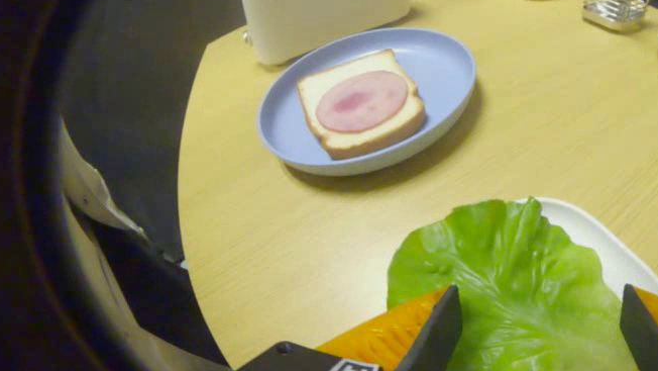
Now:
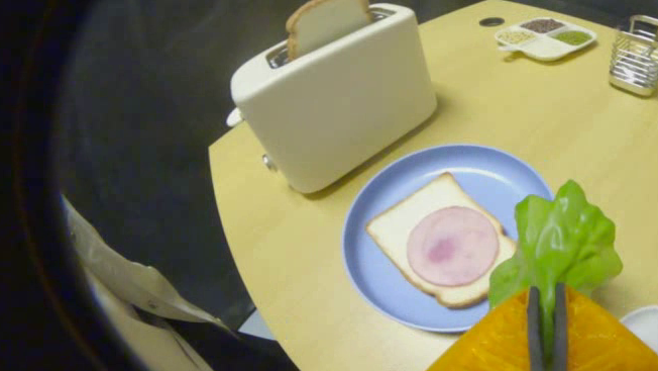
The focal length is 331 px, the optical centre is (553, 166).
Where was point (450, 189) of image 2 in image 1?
[385, 59]
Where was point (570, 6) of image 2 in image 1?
out of view
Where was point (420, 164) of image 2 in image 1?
[370, 41]
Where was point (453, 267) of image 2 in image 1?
[352, 116]
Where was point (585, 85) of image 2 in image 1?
[559, 16]
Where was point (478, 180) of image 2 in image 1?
[415, 57]
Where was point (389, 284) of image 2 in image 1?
[290, 128]
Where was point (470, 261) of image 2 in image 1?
[371, 112]
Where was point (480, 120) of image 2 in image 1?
[445, 31]
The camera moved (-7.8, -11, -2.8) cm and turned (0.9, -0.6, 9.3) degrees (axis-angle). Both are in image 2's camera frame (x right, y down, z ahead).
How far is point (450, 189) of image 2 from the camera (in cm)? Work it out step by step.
Match in image 1: (385, 59)
Lens distortion: too large to triangulate
Depth by eye ≈ 30.7 cm
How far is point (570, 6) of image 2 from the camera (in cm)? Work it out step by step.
Match in image 1: out of view, so can't triangulate
Depth by eye ≈ 81.6 cm
